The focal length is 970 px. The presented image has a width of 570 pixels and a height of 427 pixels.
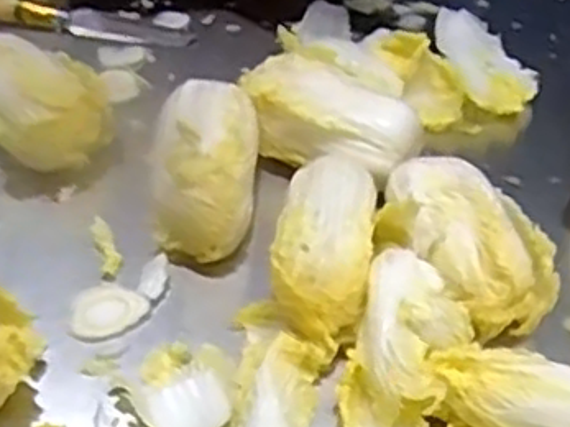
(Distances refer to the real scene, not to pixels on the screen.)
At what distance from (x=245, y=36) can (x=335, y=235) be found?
0.342 metres

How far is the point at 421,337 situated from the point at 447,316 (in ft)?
0.074

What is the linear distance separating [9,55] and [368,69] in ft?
0.927

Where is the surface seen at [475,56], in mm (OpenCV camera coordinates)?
(166, -136, 841)

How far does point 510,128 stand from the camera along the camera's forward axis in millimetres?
797

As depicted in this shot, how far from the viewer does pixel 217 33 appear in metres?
0.895

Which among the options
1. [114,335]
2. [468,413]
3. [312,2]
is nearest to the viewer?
[468,413]

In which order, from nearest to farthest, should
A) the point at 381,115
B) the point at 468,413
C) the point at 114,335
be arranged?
the point at 468,413
the point at 114,335
the point at 381,115

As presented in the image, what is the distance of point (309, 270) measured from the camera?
0.602m

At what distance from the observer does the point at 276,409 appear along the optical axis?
1.853 ft

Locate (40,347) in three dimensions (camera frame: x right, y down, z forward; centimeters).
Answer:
(-15.3, 8.4, 62.0)

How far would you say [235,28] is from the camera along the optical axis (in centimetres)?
89.9

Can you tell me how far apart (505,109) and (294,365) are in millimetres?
318

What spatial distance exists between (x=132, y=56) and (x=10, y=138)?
0.579ft

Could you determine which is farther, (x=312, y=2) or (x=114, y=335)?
(x=312, y=2)

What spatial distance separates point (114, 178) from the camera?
0.794m

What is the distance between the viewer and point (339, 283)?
59.7cm

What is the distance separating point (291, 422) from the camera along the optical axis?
566mm

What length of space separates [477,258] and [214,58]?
0.361m

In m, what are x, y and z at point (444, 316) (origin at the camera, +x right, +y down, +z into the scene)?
(0.097, 0.062, 0.589)

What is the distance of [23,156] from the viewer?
2.407ft

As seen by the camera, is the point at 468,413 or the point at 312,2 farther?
the point at 312,2
